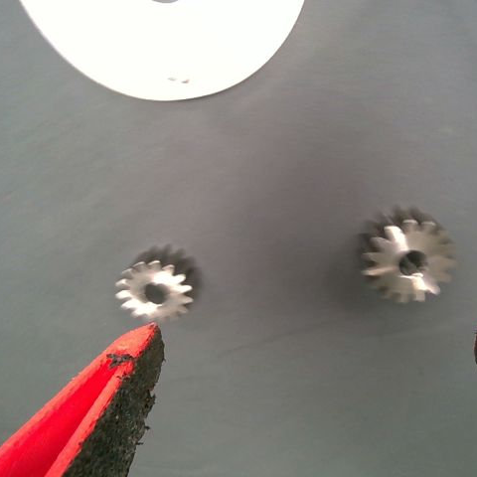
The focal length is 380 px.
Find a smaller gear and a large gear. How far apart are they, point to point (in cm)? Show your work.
Smaller gear: at (156, 288), depth ≈ 23.1 cm
Large gear: at (407, 248), depth ≈ 21.2 cm
Difference in the image plane ≈ 14.9 cm
Depth difference = 23.1 - 21.2 = 1.9 cm
Straight-line distance = sqrt(difference in the image plane^2 + depth difference^2) = sqrt(14.9^2 + 1.9^2) = 15.0 cm
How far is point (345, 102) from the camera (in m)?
0.207
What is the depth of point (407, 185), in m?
0.221
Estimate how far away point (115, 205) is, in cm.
22.7
